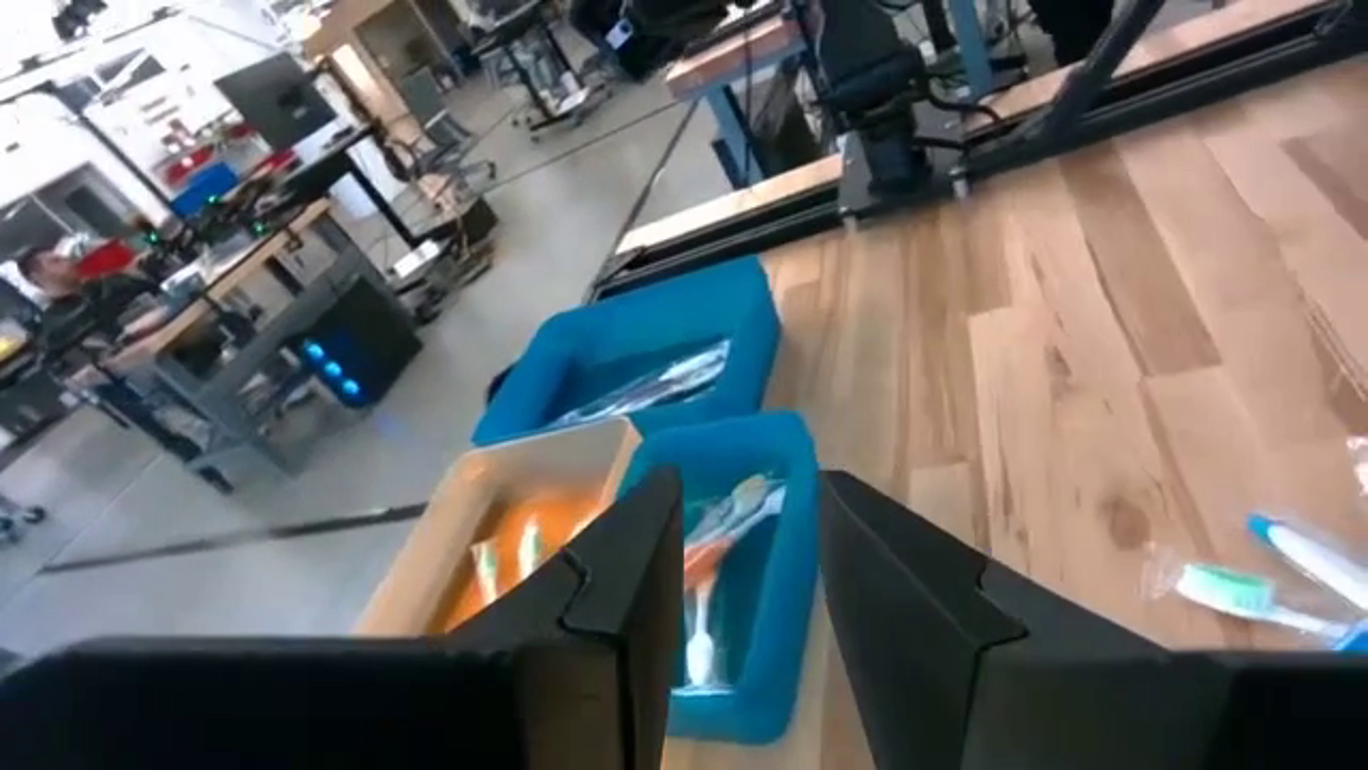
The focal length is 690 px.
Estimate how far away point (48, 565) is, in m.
3.90
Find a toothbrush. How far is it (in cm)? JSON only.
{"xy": [1313, 557], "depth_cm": 28.6}
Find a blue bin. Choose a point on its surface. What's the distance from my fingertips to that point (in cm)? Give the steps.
Where the fingertips would meet: at (752, 511), depth ≈ 11.0 cm
Blue bin: at (610, 341), depth ≈ 71.0 cm
Forward = object depth - fingertip depth = 71.0 - 11.0 = 60.0 cm
Right of the fingertips ≈ -9.0 cm
Down from the fingertips ≈ -7.0 cm
Distance = sqrt(forward^2 + right^2 + down^2) = sqrt(60.0^2 + (-9.0)^2 + (-7.0)^2) = 61.1 cm
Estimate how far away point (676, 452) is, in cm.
47.6
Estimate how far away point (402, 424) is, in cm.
313.3
